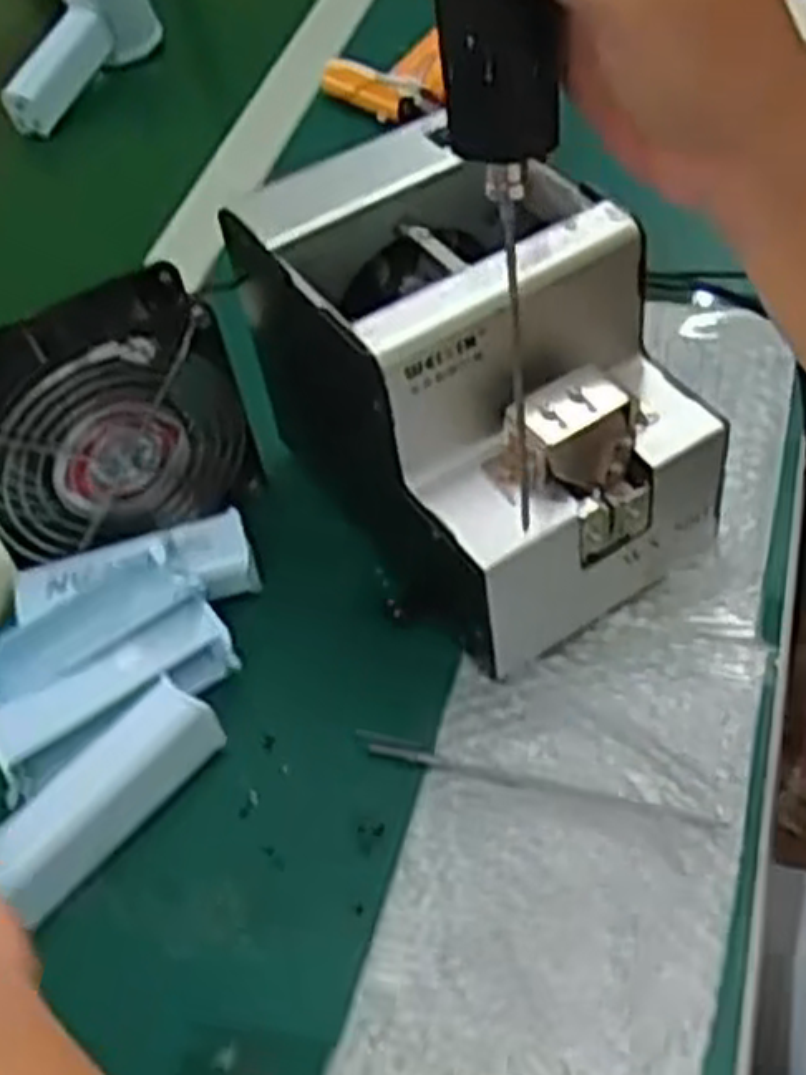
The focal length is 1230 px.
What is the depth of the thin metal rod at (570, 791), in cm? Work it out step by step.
Edges: (363, 743), (723, 829)
Real size ≈ 14.4 cm
Apparent size = √((723 - 363)² + (829 - 743)²) = 370 px
Distance = focal length · real size / apparent size = 1230 · 14.4 / 370 = 47.9 cm
